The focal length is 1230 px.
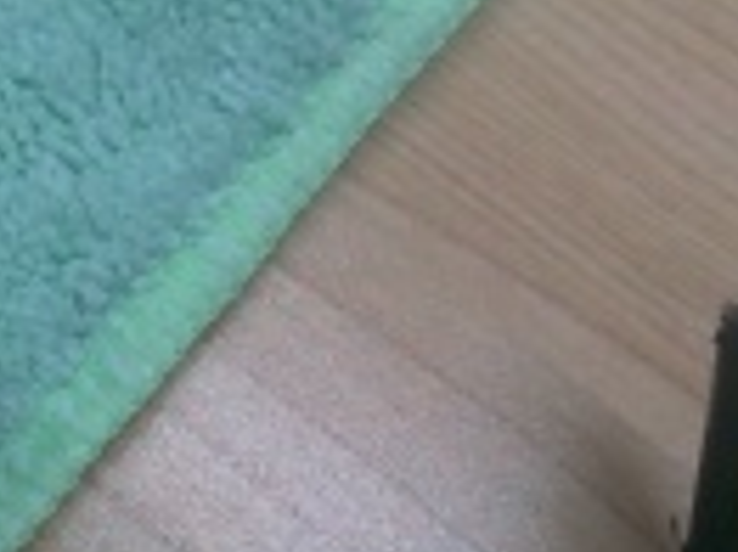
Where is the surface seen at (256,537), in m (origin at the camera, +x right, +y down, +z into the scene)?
(-0.010, 0.023, 0.106)

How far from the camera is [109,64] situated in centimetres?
12.2

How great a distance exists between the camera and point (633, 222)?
126 millimetres

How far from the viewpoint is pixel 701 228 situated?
12.7 centimetres

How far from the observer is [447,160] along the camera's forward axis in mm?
125

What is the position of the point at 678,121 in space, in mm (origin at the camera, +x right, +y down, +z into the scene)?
(31, -16, 132)

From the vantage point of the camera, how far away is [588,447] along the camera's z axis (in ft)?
0.380

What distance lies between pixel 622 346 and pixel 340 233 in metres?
0.028

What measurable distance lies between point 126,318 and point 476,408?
33 millimetres

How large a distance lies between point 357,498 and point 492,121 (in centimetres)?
4.2

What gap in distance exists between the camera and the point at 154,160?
0.389 feet

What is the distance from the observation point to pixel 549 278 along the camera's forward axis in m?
0.122

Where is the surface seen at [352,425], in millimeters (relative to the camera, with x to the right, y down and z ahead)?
(-2, 14, 112)

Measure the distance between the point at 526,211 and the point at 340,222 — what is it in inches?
0.73

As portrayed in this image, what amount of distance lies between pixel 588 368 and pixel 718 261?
1.8 centimetres

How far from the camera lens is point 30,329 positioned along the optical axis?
0.109 m

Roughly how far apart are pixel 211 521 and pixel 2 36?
5.4 cm

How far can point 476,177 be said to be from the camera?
0.125 metres
